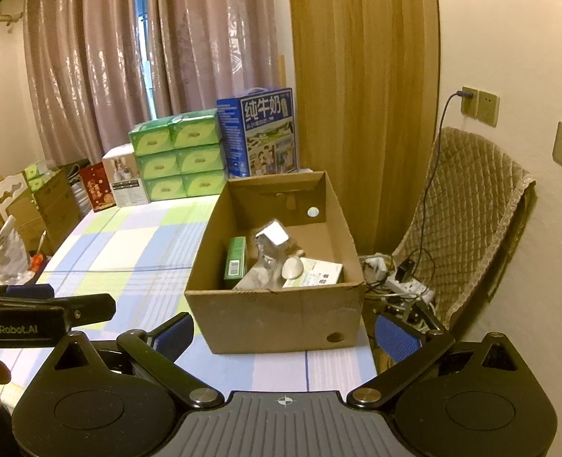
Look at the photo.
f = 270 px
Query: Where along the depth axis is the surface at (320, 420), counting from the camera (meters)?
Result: Roughly 0.047 m from the viewpoint.
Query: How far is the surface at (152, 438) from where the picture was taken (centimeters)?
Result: Roughly 3.7 cm.
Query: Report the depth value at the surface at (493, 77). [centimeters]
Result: Approximately 48.9 cm.
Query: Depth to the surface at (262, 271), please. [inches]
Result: Its depth is about 15.5 in.
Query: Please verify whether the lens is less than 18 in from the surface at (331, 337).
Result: Yes.
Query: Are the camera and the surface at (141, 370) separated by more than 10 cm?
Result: No.
